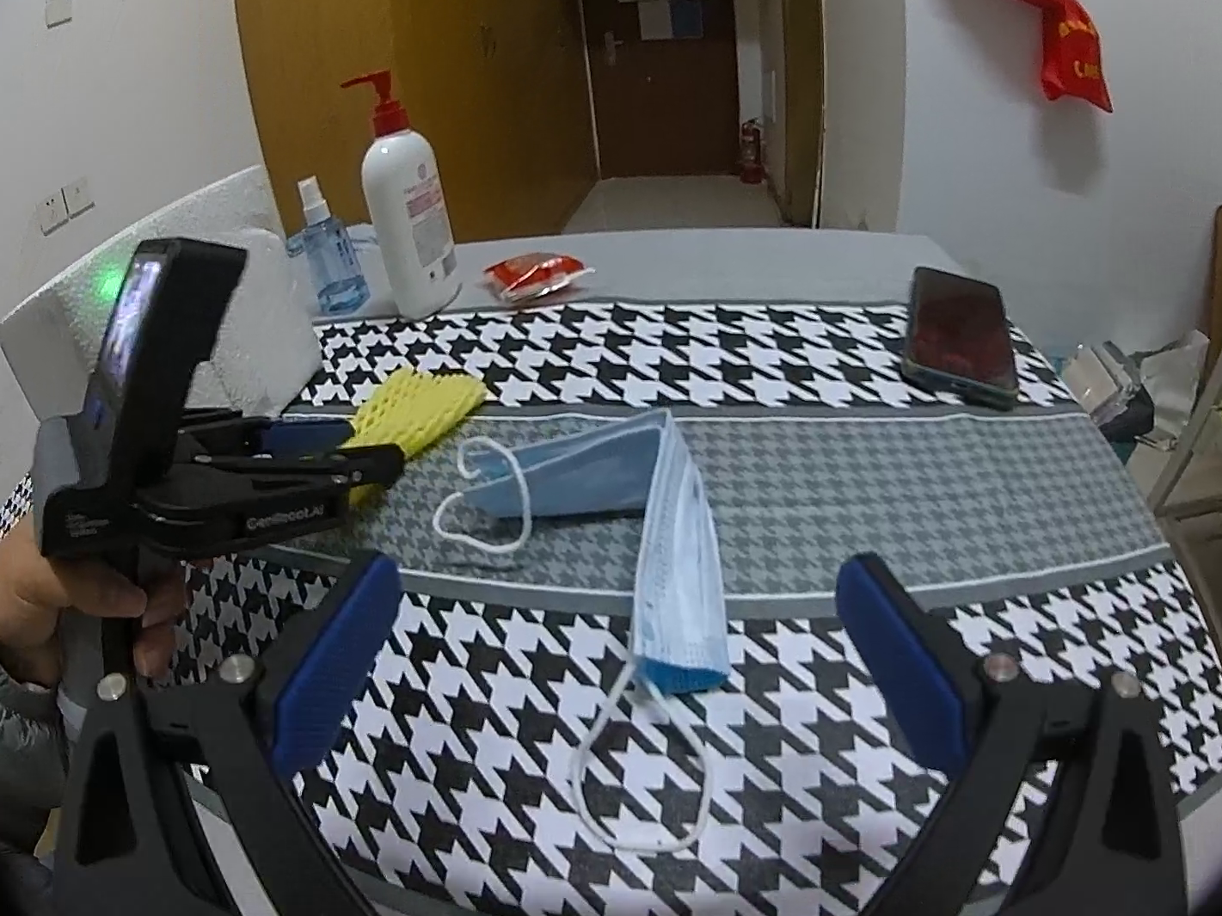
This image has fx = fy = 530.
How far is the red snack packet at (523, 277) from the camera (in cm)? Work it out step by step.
Real size: about 7.3 cm
Endpoints: (491, 287), (581, 261)
Size in the image = sqrt((581 - 491)^2 + (287 - 261)^2) = 94 px
Distance = focal length * real size / size in the image = 530 * 7.3 / 94 = 41.2 cm
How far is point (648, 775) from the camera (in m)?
0.133
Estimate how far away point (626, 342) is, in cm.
33.0
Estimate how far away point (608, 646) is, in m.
0.172
